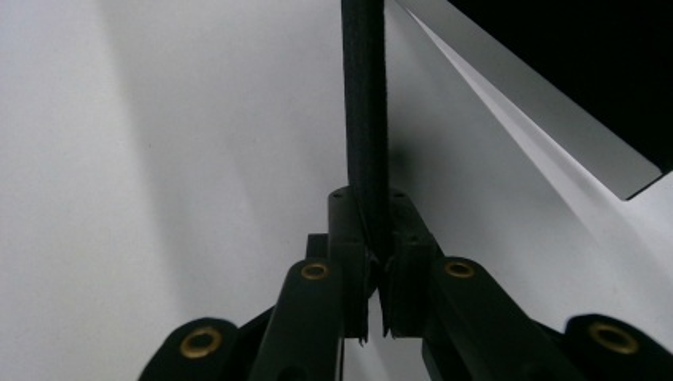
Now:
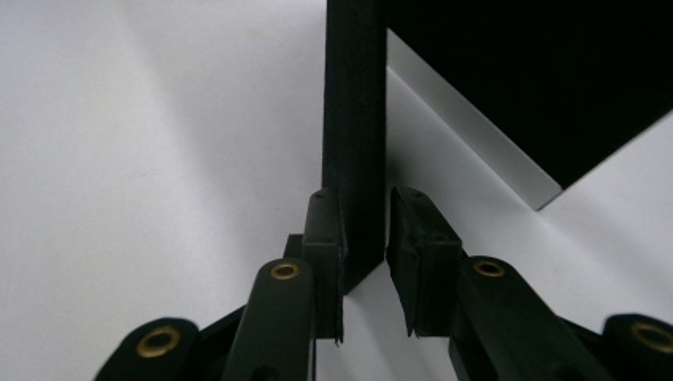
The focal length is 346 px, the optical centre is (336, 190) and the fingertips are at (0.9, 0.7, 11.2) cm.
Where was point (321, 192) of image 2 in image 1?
[339, 191]
